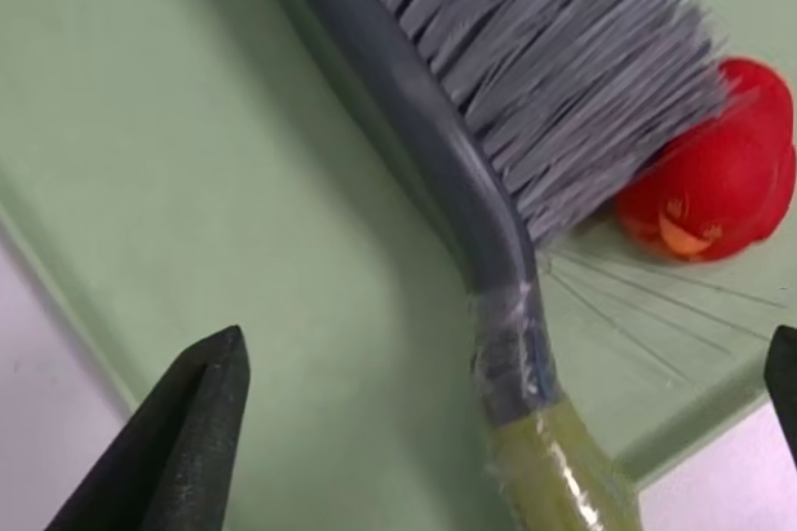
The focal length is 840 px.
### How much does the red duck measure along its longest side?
I make the red duck about 48 millimetres.

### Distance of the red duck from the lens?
190 millimetres.

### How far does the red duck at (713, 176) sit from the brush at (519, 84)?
Looks like 49 millimetres.

